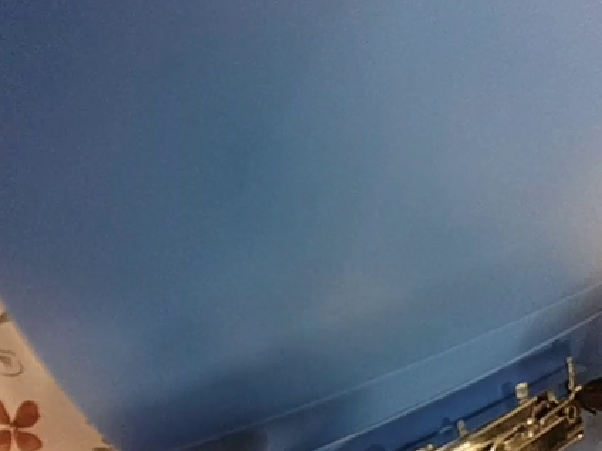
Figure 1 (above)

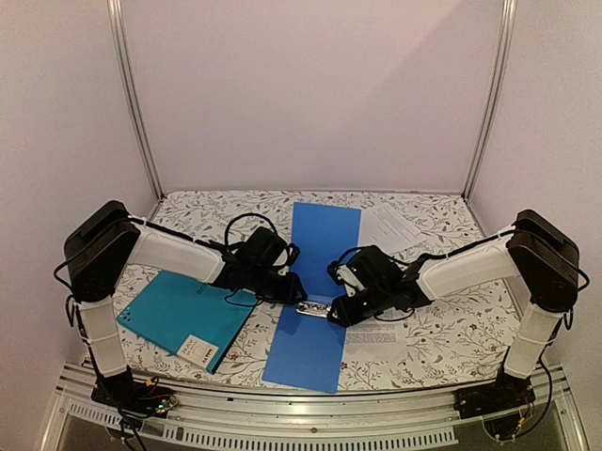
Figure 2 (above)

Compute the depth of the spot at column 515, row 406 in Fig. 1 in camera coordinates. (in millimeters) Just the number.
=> 128
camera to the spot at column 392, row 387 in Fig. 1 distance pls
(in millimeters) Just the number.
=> 116
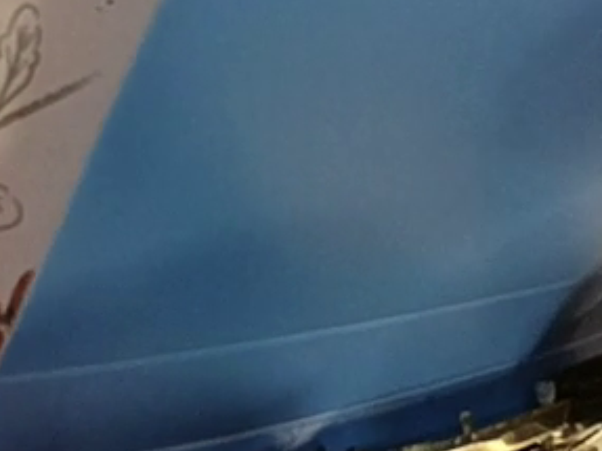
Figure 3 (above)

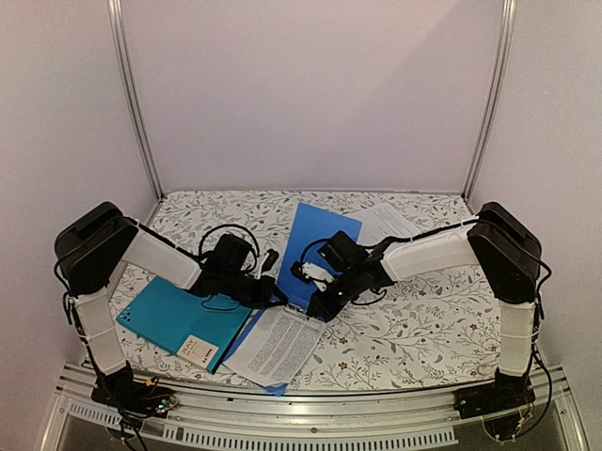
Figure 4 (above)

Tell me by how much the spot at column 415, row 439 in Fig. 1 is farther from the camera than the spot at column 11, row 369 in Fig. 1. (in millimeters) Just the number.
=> 30
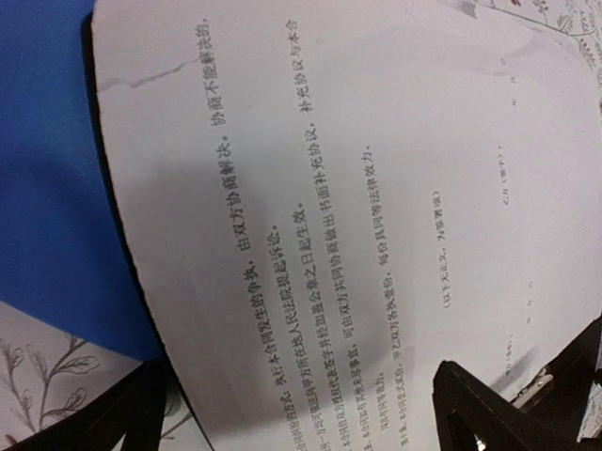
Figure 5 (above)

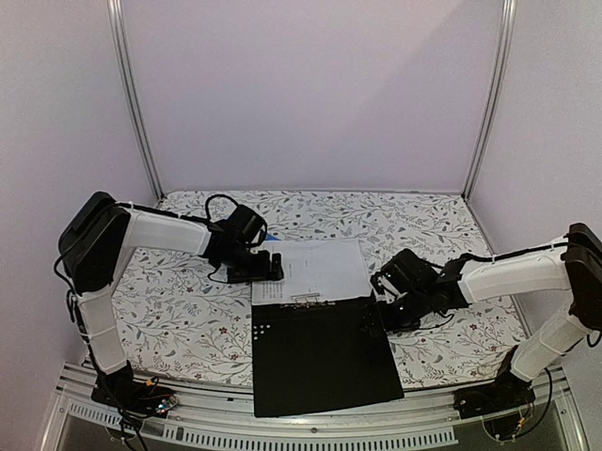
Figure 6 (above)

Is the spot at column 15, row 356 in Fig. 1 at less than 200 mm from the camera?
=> Yes.
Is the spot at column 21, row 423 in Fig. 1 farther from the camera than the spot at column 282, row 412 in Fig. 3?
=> No.
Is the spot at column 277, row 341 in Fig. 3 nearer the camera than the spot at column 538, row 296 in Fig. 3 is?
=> Yes.
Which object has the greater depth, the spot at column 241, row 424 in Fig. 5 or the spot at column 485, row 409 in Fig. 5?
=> spot at column 241, row 424 in Fig. 5
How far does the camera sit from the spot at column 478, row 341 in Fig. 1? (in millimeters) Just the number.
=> 126
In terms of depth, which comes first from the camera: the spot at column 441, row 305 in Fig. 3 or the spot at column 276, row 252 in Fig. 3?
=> spot at column 276, row 252 in Fig. 3
